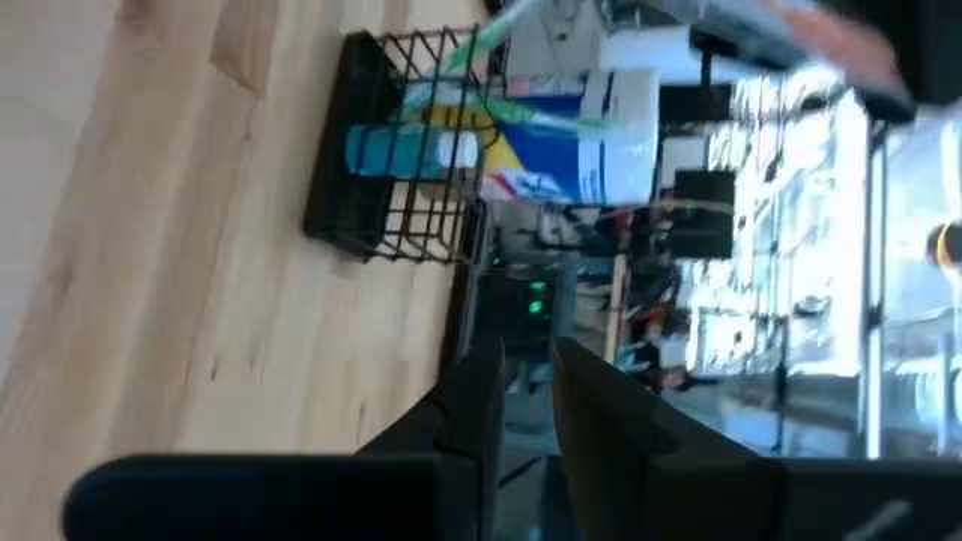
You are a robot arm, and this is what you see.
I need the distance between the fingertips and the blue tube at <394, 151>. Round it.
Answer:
Roughly 25 cm
